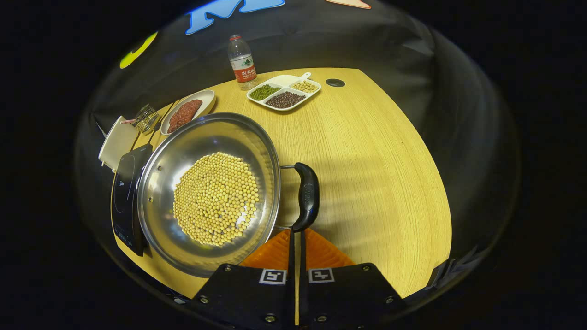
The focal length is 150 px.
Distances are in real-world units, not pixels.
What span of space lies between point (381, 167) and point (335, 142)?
9.1cm

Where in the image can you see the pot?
(160, 183)

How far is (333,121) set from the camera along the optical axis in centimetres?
26.8

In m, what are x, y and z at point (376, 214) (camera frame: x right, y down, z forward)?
(0.116, 0.077, 0.173)

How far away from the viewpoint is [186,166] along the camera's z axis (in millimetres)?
234

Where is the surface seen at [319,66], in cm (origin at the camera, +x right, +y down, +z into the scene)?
(9.2, -40.9, 41.8)

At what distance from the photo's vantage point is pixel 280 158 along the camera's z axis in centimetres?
23.8

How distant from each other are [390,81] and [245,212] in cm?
66.2

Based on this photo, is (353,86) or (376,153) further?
(353,86)

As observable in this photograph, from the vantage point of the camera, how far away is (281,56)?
14.78 inches

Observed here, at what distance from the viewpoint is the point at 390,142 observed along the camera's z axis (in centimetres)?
23.1

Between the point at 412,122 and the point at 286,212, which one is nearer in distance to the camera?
the point at 286,212

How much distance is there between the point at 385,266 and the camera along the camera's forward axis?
0.128 metres

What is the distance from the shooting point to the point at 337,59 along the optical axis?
15.03 inches

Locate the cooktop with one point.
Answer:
(124, 192)

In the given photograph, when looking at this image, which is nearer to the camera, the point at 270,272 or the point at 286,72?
the point at 270,272

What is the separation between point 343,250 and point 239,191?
0.174 m

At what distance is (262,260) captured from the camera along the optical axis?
8.0 centimetres

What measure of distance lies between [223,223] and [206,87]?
58.3 cm
